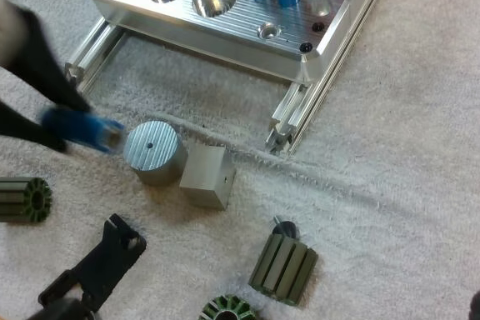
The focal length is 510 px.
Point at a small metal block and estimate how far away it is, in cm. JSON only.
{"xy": [206, 183], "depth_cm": 39.4}
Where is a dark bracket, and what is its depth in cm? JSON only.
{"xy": [98, 272], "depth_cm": 40.9}
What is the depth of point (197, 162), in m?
0.405
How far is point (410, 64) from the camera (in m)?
0.449
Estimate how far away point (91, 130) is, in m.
0.278
